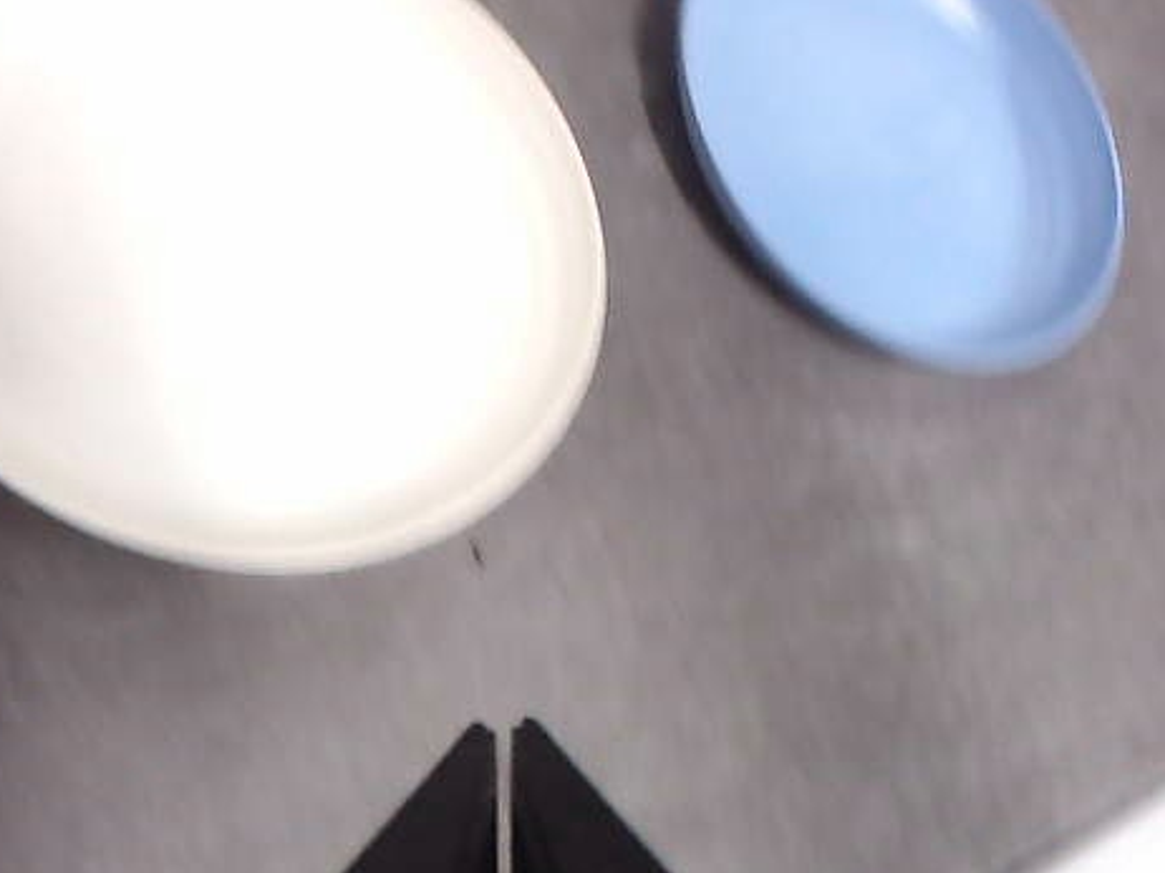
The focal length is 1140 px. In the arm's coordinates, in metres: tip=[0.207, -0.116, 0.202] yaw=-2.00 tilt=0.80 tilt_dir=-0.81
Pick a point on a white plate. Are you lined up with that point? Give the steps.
White plate: at (215, 215)
Where the gripper would land, going straight down: (243, 857)
Offset right in the image ≈ -0.024 m
Offset up in the image ≈ 0.172 m
Image right, in the arm's axes = (cos(yaw), sin(yaw)) = (cos(-2.00), sin(-2.00)) = (-0.416, -0.909)
Image up, in the arm's axes = (-sin(yaw), cos(yaw)) = (0.909, -0.416)
Move = offset right · image right + offset up · image up = -0.024 · (-0.416, -0.909) + 0.172 · (0.909, -0.416) = (0.166, -0.050) m
Goal = tip + move = (0.207, -0.116) + (0.166, -0.050) = (0.373, -0.166) m
Distance to move = √(0.166² + (-0.050)²) = 0.173 m
Lined up (within 0.02 m)? 0.173 ≥ 0.02, so no
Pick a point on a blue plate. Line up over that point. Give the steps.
Blue plate: at (898, 119)
Where the gripper would land, going straight down: (243, 857)
Offset right in the image ≈ 0.231 m
Offset up in the image ≈ 0.278 m
Image right, in the arm's axes = (cos(yaw), sin(yaw)) = (cos(-2.00), sin(-2.00)) = (-0.416, -0.909)
Image up, in the arm's axes = (-sin(yaw), cos(yaw)) = (0.909, -0.416)
Move = offset right · image right + offset up · image up = 0.231 · (-0.416, -0.909) + 0.278 · (0.909, -0.416) = (0.157, -0.326) m
Goal = tip + move = (0.207, -0.116) + (0.157, -0.326) = (0.364, -0.442) m
Distance to move = √(0.157² + (-0.326)²) = 0.362 m
Lined up to begin with (within 0.02 m)? 0.362 ≥ 0.02, so no
